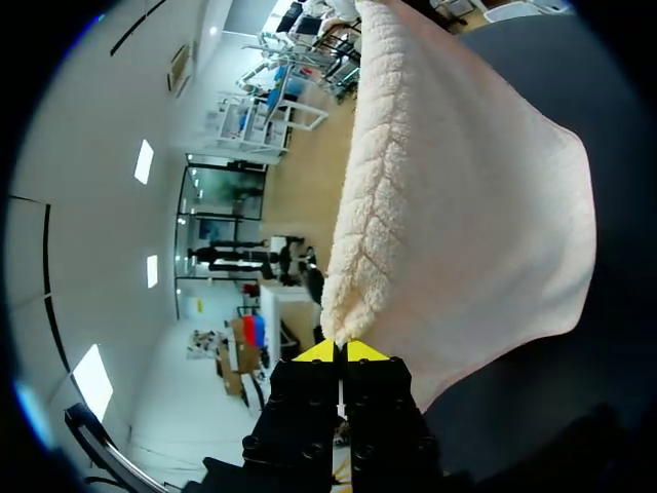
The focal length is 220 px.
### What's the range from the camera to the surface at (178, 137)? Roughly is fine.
2.56 meters.

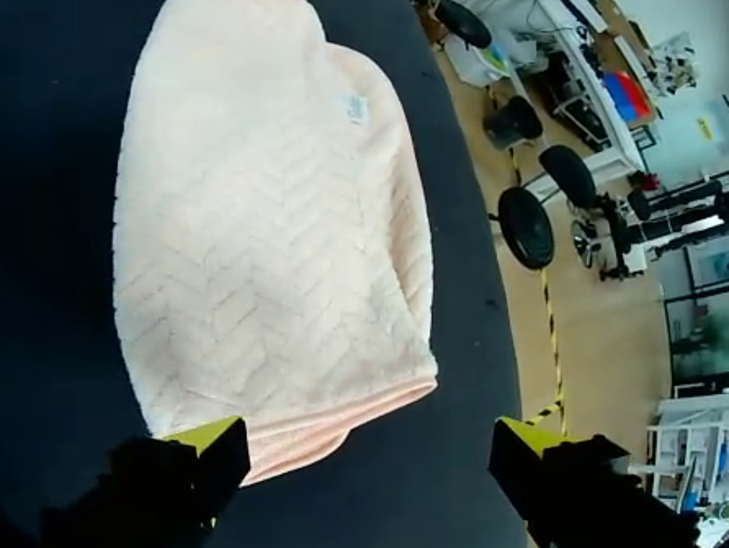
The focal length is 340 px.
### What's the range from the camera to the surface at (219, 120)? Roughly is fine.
0.20 meters.

